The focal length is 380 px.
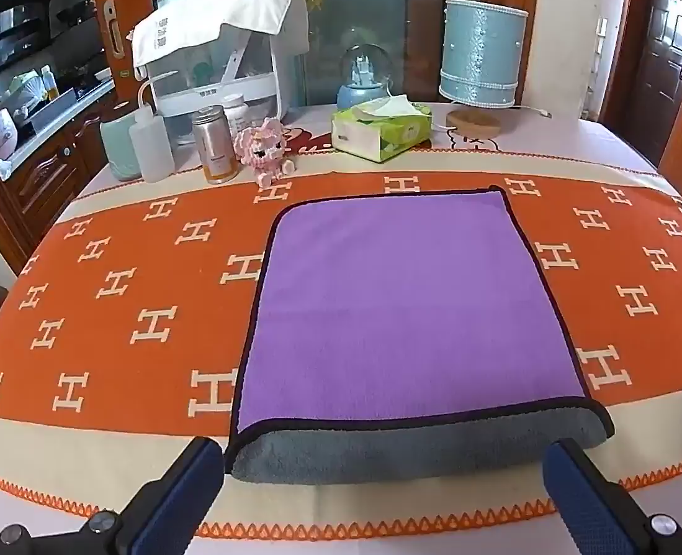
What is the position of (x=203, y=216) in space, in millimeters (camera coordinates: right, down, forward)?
(-184, -85, 488)

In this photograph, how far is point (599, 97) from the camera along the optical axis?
2.491 metres

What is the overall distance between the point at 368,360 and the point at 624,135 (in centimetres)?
354.2

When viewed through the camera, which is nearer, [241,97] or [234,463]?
[234,463]

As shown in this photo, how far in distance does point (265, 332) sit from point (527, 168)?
464 millimetres

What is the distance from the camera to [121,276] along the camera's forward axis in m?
0.423

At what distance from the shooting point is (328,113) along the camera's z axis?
2.405ft

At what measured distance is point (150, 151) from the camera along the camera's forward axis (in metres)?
0.560

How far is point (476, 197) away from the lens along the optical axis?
0.460 meters

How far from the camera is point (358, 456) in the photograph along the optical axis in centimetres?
23.3

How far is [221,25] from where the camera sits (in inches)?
19.69

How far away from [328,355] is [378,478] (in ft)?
0.371

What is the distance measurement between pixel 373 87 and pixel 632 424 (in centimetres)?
63.6

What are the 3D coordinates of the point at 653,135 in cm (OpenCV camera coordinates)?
(238.8, -125.2, 211.9)

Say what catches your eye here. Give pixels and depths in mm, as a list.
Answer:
- pink toy (263, 145): 495 mm
- metal can (213, 145): 511 mm
- squeeze bottle (151, 142): 553 mm
- tissue box (381, 130): 509 mm
- blue lamp (481, 55): 506 mm
- purple towel (406, 310): 340 mm

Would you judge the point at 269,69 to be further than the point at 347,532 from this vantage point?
Yes

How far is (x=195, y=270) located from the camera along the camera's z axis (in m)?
0.411

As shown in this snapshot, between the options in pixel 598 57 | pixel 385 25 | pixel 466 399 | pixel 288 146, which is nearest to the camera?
pixel 466 399
